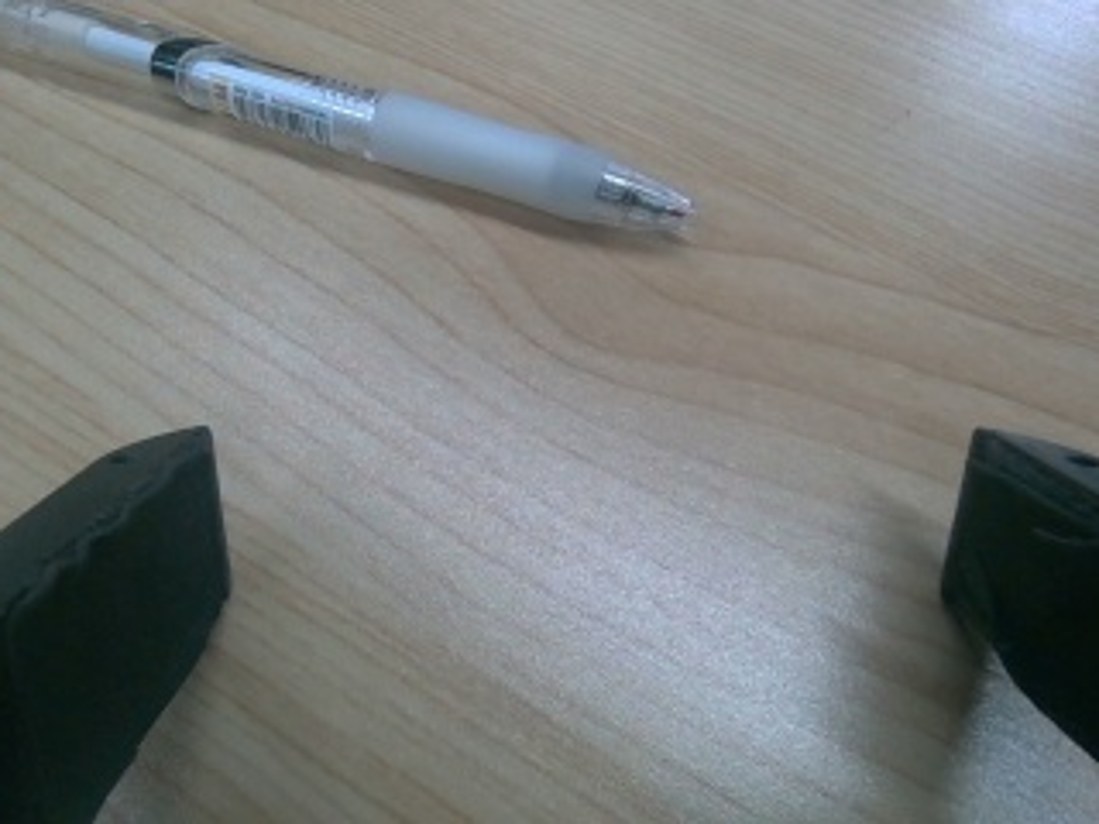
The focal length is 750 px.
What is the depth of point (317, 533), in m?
0.101
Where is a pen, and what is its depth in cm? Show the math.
Location: (400, 128)
Opposite edges: (306, 139), (324, 79)
Size in the image = √((324 − 306)² + (139 − 79)²) = 63 px
True size ≈ 1.0 cm
Distance = focal length × true size / size in the image = 750 × 1.0 / 63 = 11.9 cm
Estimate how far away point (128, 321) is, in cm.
11.6
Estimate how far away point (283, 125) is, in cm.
12.8
